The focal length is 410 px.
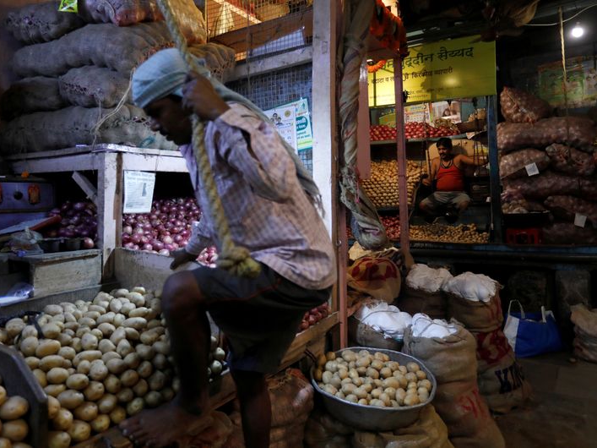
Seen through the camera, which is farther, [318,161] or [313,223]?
[318,161]

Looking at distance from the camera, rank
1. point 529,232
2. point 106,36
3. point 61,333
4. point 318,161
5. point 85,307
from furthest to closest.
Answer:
point 529,232 > point 106,36 > point 318,161 > point 85,307 > point 61,333

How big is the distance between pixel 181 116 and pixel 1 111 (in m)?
4.30

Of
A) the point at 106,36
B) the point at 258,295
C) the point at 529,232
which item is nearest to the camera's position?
the point at 258,295

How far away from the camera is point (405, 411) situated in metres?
2.61

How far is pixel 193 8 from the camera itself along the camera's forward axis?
4.50 meters

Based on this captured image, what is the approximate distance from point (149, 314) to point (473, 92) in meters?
5.50

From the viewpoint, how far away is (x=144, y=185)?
3.67 meters

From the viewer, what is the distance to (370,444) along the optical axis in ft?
8.63

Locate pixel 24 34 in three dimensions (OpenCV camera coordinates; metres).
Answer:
(-3.04, -2.10, 4.60)

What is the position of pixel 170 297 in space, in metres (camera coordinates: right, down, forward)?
(-0.51, 0.29, 1.64)

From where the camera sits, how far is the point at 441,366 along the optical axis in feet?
10.2

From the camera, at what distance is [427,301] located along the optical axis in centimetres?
427

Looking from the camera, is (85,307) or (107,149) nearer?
(85,307)

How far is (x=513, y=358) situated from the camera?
3958 millimetres

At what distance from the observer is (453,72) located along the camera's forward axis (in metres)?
6.10

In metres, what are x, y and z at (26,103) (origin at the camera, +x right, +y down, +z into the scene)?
(-2.92, -1.29, 4.46)

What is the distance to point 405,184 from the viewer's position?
499 cm

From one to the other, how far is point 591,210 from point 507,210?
1.16 metres

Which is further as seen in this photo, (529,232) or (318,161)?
(529,232)

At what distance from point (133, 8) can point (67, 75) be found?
933mm

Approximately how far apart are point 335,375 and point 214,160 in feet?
6.57

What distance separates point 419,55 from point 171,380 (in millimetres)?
6038
